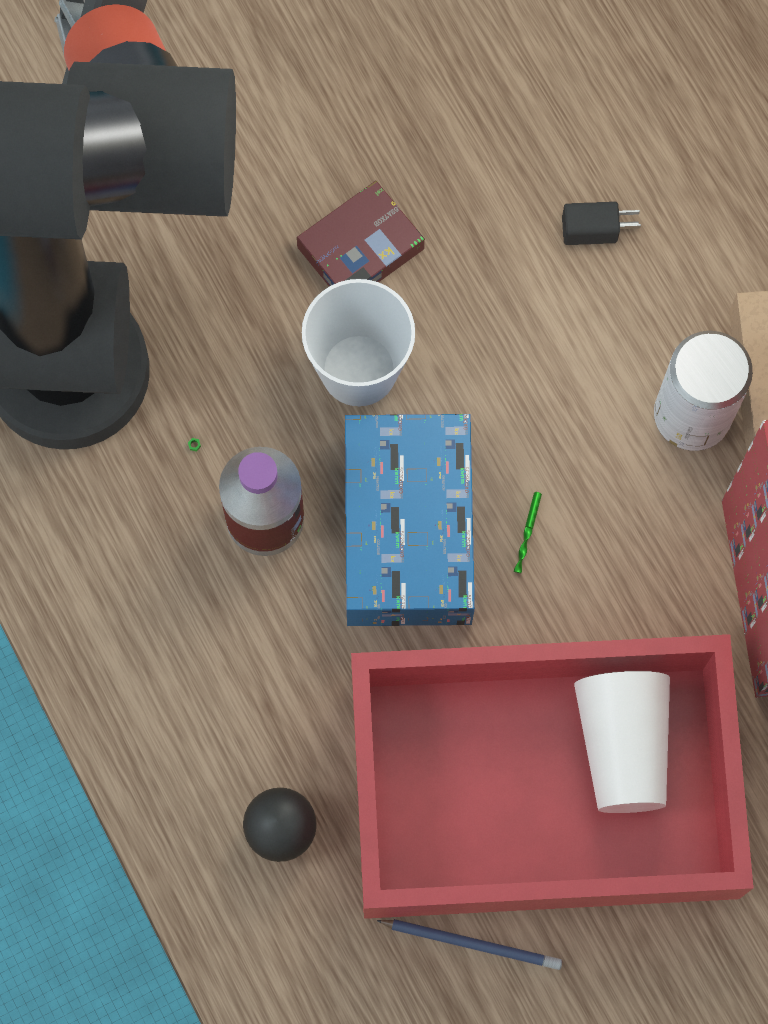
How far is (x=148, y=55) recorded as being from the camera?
1760 millimetres

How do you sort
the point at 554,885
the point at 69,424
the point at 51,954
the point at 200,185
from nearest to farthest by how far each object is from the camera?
the point at 200,185 < the point at 554,885 < the point at 69,424 < the point at 51,954

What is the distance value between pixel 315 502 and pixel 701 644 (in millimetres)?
345

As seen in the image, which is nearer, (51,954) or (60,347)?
(60,347)

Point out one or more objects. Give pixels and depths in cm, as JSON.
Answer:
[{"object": "cup", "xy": [626, 738], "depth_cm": 189.8}, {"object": "ball", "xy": [279, 824], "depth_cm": 189.4}]

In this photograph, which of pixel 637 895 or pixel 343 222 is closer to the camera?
pixel 637 895

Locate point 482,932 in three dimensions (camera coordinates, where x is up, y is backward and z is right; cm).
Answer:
(-33.4, -193.0, 7.8)

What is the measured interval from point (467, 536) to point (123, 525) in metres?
0.29

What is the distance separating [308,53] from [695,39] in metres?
0.34

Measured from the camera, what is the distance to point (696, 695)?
1979 millimetres

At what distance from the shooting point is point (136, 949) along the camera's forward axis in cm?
282.0

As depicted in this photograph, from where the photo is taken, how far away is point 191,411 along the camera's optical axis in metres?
2.04

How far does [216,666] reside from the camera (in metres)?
1.99

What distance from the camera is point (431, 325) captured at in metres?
2.06

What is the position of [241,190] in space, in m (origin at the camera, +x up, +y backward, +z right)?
(0.278, -2.097, -0.123)

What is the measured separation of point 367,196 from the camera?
6.785ft

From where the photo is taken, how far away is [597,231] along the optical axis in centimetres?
205.7

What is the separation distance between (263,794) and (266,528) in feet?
0.69
